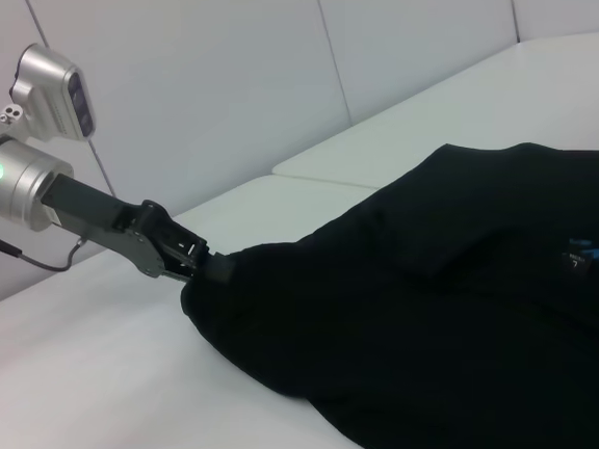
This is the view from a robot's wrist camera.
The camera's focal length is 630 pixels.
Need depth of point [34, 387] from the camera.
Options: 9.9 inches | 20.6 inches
20.6 inches
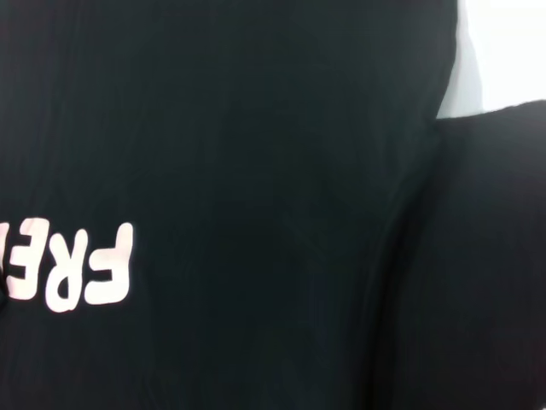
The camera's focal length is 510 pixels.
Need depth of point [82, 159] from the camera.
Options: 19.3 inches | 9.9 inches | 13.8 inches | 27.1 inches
13.8 inches
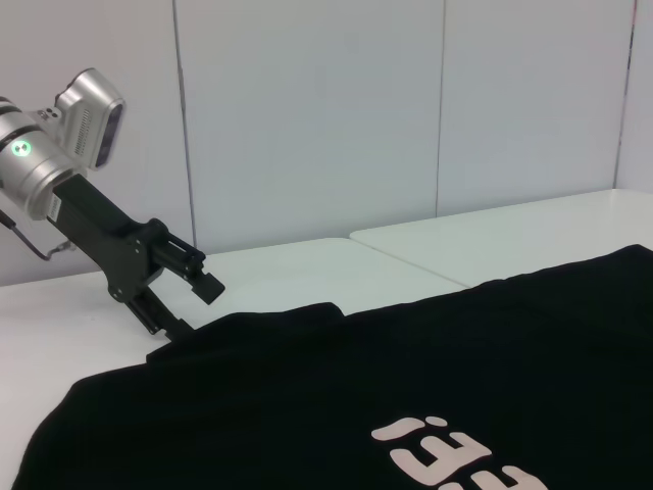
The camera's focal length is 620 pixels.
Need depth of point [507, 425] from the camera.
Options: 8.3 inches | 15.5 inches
15.5 inches
